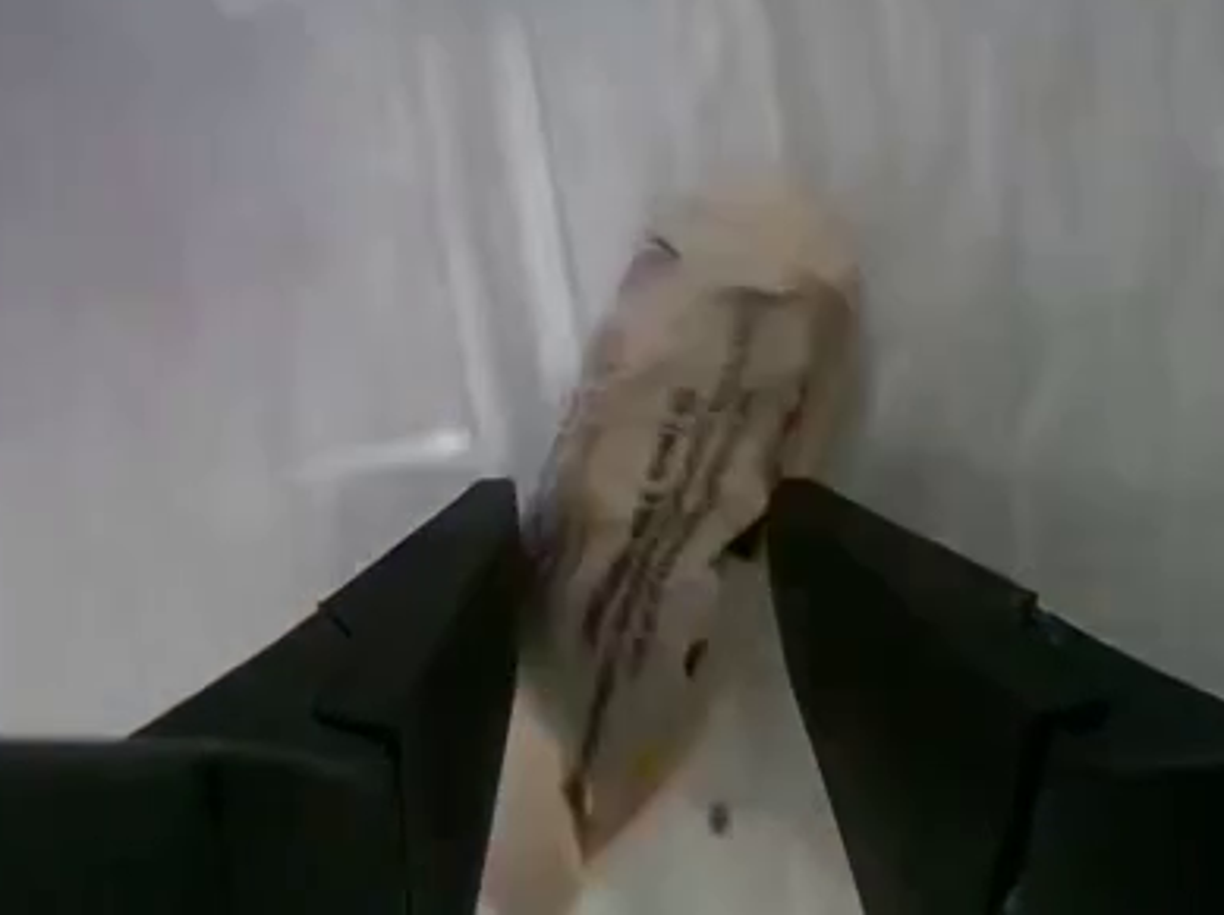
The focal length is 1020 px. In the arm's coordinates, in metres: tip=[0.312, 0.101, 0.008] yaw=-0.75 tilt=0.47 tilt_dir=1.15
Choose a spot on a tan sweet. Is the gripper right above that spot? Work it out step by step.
Tan sweet: at (693, 413)
Spot straight below the gripper: (659, 535)
Error right in the image ≈ 0.004 m
Error up in the image ≈ 0.013 m
Image right, in the arm's axes = (cos(yaw), sin(yaw)) = (cos(-0.75), sin(-0.75)) = (0.732, -0.682)
Image up, in the arm's axes = (-sin(yaw), cos(yaw)) = (0.682, 0.732)
Move = error right · image right + error up · image up = 0.004 · (0.732, -0.682) + 0.013 · (0.682, 0.732) = (0.012, 0.007) m
New position = tip + move = (0.312, 0.101) + (0.012, 0.007) = (0.324, 0.108) m
Length of the move = √(0.012² + 0.007²) = 0.014 m
Lined up (within 0.02 m)? 0.014 < 0.02, so yes
